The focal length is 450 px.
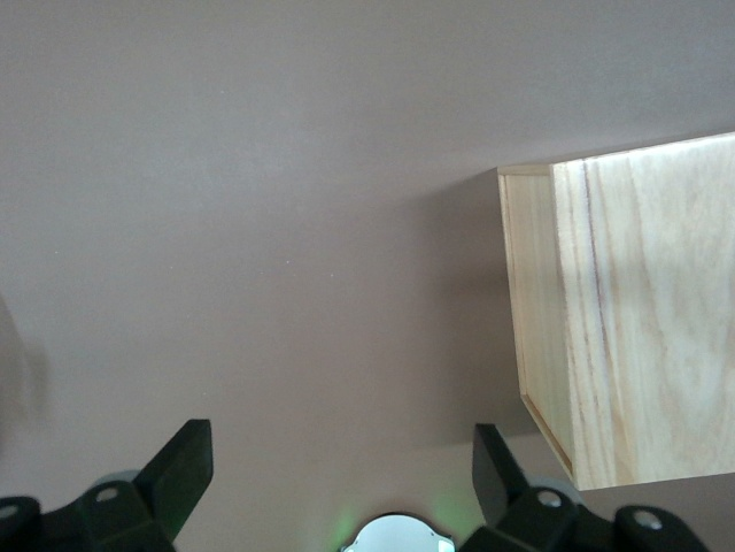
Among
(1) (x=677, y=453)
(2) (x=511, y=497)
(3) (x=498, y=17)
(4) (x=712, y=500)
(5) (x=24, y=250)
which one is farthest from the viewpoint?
(4) (x=712, y=500)

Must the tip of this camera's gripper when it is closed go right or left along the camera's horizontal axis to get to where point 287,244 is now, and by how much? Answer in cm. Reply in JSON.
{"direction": "left", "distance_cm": 10.9}

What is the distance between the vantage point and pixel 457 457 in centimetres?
70.3

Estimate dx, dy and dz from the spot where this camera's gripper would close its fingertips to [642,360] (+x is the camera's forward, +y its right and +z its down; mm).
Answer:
(270, 277, 16)

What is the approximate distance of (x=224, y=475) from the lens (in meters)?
0.727

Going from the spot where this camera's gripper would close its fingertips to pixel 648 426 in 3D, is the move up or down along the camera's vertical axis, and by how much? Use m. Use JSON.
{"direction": "down", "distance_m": 0.086}

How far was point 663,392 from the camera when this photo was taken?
44.2 cm

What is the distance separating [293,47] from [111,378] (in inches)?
22.17

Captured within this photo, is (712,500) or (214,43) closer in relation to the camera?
(214,43)

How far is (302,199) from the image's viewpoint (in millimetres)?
621

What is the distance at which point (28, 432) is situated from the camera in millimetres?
722

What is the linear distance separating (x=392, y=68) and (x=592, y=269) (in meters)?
0.361

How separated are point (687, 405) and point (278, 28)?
643 millimetres

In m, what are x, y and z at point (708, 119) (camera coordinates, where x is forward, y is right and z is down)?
(0.578, 0.441, -0.212)

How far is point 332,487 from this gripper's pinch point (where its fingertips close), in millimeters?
626

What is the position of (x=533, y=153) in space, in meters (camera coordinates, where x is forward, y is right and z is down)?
(0.596, 0.218, -0.171)

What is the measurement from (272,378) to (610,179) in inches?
20.64

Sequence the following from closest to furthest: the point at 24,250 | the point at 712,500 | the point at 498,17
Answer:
the point at 498,17, the point at 24,250, the point at 712,500

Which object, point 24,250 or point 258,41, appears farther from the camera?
point 24,250

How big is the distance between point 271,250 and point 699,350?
521 mm

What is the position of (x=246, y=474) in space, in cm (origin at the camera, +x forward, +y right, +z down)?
(72.5, -20.4, 31.6)

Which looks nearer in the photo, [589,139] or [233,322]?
[589,139]

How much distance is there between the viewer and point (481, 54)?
57.1 centimetres

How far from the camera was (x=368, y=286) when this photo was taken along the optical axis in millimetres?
646

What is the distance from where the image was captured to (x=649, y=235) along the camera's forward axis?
0.406m

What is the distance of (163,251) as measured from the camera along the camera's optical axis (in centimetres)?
64.5

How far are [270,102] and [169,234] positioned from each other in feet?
0.772
